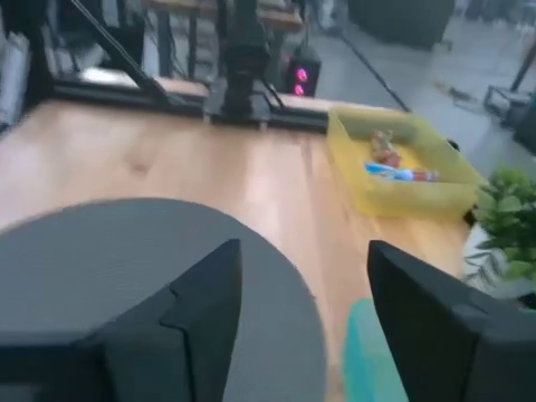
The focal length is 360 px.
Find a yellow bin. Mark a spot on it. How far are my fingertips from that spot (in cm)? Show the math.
Where the fingertips would meet: pixel (311, 262), depth ≈ 10.9 cm
Yellow bin: pixel (439, 200), depth ≈ 50.6 cm
Forward = object depth - fingertip depth = 50.6 - 10.9 = 39.7 cm
Right of the fingertips ≈ 21.8 cm
Down from the fingertips ≈ -1.8 cm
Total distance = √(forward² + right² + down²) = √(39.7² + 21.8² + (-1.8)²) = 45.3 cm
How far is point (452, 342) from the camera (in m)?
0.065
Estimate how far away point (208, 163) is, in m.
0.566
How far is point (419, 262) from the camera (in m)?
0.088
